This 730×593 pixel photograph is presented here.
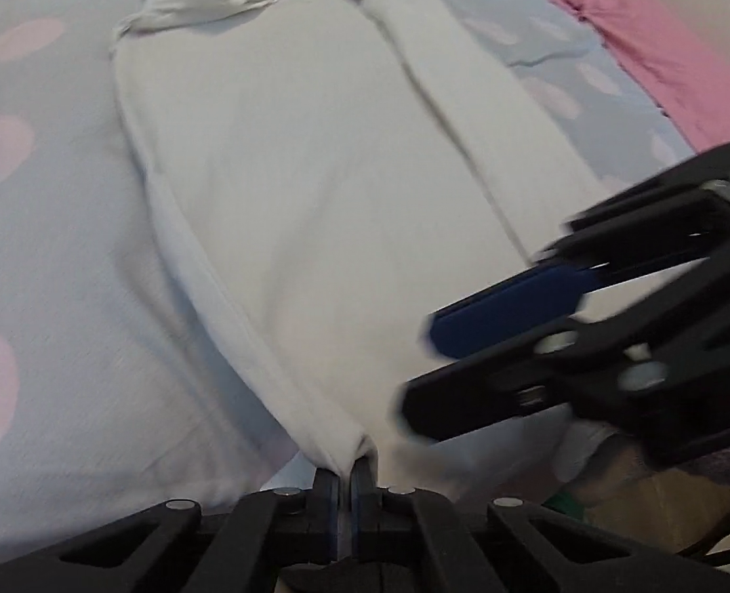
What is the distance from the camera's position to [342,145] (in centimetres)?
31.0

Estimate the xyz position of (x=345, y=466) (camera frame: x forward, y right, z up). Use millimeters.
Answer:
(137, -6, -49)

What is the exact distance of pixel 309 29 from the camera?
1.289 feet

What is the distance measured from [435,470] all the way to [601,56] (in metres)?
0.728

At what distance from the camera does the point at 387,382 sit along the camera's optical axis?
0.759 feet

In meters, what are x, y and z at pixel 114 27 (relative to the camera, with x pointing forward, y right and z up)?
(0.328, -0.203, 0.231)

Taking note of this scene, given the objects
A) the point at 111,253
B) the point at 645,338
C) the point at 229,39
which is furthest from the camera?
the point at 229,39

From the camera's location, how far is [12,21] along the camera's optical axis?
0.311 m

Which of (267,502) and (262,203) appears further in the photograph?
(262,203)

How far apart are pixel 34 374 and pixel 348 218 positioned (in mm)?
183

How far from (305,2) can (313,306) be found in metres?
0.356

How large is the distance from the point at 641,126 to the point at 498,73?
235 millimetres

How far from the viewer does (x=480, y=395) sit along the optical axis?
0.124 meters

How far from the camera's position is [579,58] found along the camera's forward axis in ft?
1.957

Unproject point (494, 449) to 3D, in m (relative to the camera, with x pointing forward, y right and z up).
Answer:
(0.219, 0.062, -0.071)

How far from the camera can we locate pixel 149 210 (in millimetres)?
239

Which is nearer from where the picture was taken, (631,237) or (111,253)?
(631,237)

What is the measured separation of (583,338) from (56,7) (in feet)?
1.630

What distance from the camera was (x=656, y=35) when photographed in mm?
673

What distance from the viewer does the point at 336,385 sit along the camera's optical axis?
22.2cm

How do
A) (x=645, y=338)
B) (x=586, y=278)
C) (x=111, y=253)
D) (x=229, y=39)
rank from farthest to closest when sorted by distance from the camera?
(x=229, y=39)
(x=111, y=253)
(x=586, y=278)
(x=645, y=338)

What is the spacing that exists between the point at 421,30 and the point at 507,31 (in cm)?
18.0

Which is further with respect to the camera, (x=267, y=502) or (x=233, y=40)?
(x=233, y=40)
